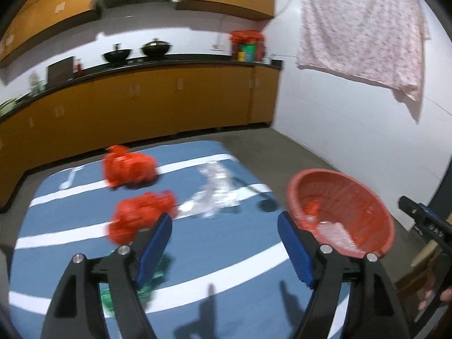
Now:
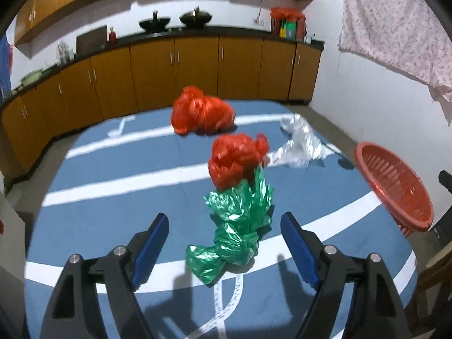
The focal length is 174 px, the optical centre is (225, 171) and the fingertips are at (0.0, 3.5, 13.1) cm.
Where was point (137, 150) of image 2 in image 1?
[78, 203]
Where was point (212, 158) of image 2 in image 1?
[111, 223]
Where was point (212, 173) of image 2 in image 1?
[110, 235]
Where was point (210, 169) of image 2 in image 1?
[110, 232]
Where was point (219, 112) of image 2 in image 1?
[139, 169]
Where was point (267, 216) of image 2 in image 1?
[159, 270]
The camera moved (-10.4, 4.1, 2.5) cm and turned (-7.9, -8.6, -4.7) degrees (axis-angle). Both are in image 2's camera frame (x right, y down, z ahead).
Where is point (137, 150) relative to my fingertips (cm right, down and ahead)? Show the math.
Match in image 1: (78, 203)
Lens distortion: too large to triangulate
Estimated depth ≈ 27.4 cm
Right of the camera ≈ -15.3 cm
Down from the camera ≈ -3.7 cm
From the fingertips = (right, down, depth) - fingertips = (-15.3, -3.7, 27.4) - (0.0, 3.5, 13.1) = (-15.3, -7.2, 14.3) cm
Is that point where the fingertips would close? no
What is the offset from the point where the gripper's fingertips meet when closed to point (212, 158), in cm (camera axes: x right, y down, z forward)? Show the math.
Match in image 1: (111, 223)
Lens distortion: too large to triangulate
Estimated depth ≈ 17.9 cm
Right of the camera = (x - centre x) · depth / focal length = (212 - 225) · 17.9 / 174 = -1.3 cm
Down from the camera = (y - centre y) · depth / focal length = (158 - 171) · 17.9 / 174 = -1.3 cm
From the fingertips = (right, down, depth) - fingertips = (-1.3, -1.3, 17.9) - (0.0, 3.5, 13.1) = (-1.3, -4.8, 4.8) cm
Is that point where the fingertips would close? no
